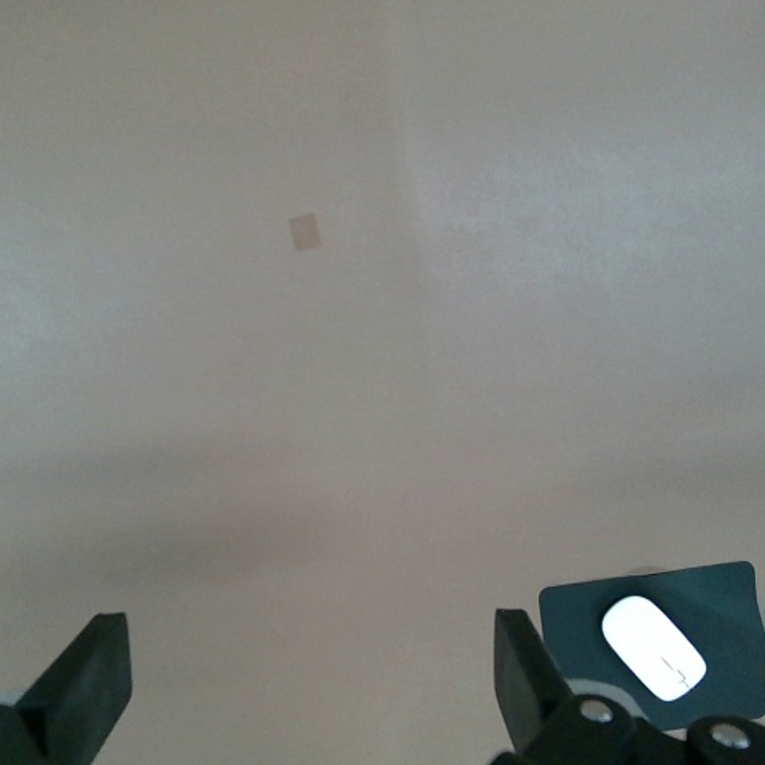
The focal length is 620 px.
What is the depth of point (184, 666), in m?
0.59
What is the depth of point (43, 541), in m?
0.58
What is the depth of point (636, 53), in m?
0.53
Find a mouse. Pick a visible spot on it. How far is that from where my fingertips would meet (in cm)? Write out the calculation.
Where the fingertips would meet: at (315, 622), depth ≈ 16.4 cm
Mouse: at (652, 647), depth ≈ 56.3 cm
Ahead = object depth − fingertip depth = 56.3 − 16.4 = 39.9 cm
Right of the fingertips ≈ 28.5 cm
Down from the fingertips ≈ 17.5 cm
Total distance = √(ahead² + right² + down²) = √(39.9² + 28.5² + 17.5²) = 52.1 cm
